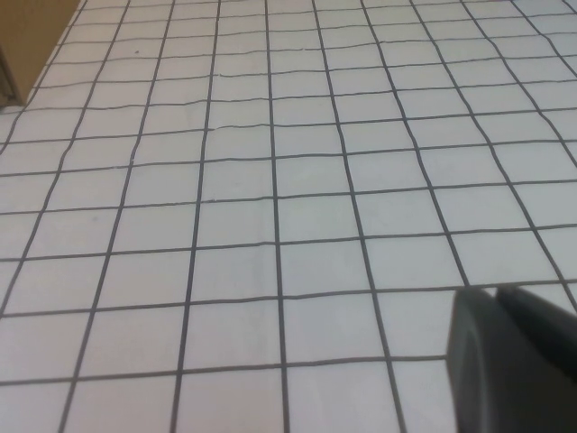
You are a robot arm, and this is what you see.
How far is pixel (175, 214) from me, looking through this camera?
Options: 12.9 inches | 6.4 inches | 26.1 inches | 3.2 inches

12.9 inches

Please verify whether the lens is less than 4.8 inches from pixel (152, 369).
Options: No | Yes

No

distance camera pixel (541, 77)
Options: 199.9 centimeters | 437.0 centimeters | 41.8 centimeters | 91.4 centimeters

41.8 centimeters

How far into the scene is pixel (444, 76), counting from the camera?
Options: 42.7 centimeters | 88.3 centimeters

42.7 centimeters

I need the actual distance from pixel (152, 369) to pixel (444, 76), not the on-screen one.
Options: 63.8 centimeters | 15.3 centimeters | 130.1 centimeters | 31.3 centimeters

31.3 centimeters

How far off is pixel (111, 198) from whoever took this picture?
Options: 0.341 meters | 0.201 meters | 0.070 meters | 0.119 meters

0.341 meters

